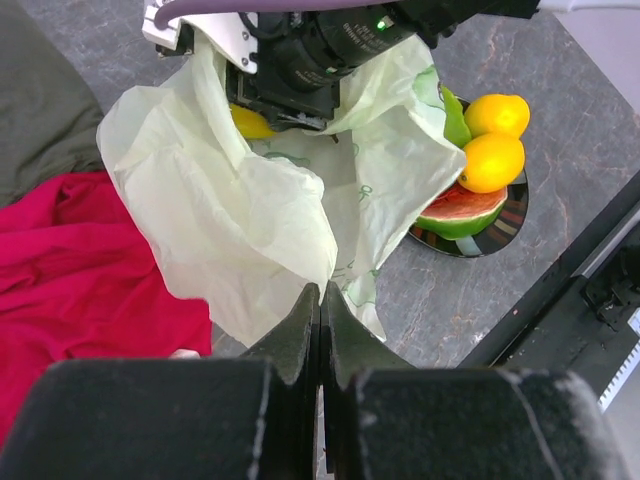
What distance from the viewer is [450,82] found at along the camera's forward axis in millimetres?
558

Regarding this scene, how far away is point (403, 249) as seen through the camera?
1.501 ft

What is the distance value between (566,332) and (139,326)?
0.487 m

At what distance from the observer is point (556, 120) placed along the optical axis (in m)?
0.599

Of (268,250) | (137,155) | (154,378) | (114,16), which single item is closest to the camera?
(154,378)

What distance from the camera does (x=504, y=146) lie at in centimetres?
42.3

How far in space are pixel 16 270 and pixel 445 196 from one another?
0.419 meters

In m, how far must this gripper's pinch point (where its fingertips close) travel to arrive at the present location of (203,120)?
0.159

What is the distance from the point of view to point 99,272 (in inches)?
12.92

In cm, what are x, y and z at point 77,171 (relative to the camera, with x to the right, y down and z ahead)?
(-23.1, -6.5, 36.2)

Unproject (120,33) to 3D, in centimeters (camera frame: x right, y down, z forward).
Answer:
(-23.0, -23.4, 43.5)

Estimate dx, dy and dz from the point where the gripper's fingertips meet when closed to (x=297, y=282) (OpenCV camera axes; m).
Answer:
(-0.010, -0.002, 0.007)

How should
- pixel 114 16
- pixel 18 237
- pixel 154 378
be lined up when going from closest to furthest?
pixel 154 378, pixel 18 237, pixel 114 16

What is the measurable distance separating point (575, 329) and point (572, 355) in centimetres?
3.4

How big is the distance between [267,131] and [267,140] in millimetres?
20

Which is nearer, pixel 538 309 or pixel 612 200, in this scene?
pixel 538 309

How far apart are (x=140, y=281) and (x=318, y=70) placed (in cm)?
23.4

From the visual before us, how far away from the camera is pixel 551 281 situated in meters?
0.512

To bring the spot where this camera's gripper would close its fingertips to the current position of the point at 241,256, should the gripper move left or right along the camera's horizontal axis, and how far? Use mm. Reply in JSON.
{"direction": "left", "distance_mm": 37}

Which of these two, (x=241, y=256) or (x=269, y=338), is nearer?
(x=269, y=338)

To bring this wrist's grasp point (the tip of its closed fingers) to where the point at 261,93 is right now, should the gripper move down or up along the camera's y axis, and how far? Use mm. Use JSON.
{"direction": "up", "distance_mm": 124}

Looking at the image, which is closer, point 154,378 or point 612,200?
point 154,378

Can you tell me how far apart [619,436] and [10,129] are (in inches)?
28.54

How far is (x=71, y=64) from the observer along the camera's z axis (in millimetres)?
400

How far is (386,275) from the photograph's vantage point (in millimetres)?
442

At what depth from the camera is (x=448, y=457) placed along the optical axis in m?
0.030

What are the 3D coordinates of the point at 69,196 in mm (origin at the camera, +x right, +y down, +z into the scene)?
(-225, -40, 341)
